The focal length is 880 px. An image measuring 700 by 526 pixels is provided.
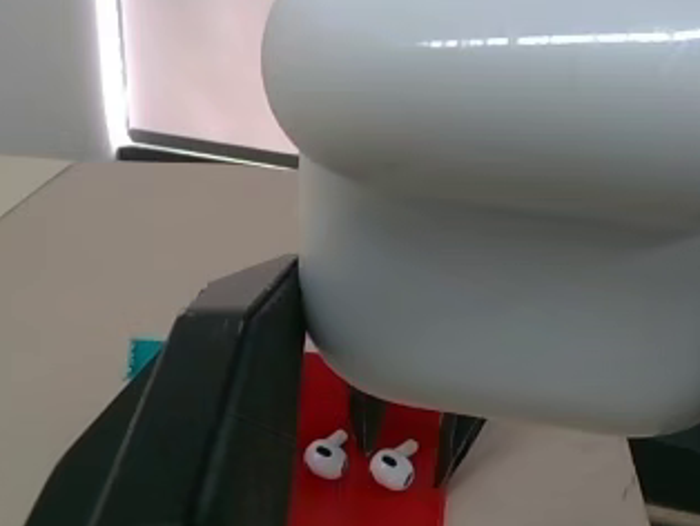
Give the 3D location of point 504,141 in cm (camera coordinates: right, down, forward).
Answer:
(1.3, -1.0, 7.3)

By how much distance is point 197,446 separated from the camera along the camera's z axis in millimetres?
67

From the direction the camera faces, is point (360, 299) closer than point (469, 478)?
Yes

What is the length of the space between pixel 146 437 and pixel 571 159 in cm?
4.1

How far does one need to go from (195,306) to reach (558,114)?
4.0 centimetres

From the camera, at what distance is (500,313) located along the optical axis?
8.9 centimetres

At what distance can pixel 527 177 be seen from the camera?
7.5 cm

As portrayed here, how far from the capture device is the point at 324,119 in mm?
78

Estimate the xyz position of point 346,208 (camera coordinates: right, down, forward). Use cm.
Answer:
(0.0, -0.5, 8.9)

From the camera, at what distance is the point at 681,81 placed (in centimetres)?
6.9

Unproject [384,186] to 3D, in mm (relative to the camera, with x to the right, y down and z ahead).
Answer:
(3, -7, 82)

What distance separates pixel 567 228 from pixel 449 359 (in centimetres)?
1.9

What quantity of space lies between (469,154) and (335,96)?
1.3 centimetres

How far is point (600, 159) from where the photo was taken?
72 mm

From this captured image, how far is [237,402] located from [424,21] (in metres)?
0.035

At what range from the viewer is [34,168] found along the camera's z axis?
70.7 centimetres

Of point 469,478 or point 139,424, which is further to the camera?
point 469,478

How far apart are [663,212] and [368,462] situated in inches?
11.23

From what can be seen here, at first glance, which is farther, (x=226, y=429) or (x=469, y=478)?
(x=469, y=478)

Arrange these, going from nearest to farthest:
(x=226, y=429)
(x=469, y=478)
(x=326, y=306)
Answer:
(x=226, y=429), (x=326, y=306), (x=469, y=478)

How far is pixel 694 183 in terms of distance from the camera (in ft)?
0.234

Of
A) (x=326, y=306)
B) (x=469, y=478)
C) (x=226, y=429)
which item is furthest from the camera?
(x=469, y=478)

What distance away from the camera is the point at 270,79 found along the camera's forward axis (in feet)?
0.265
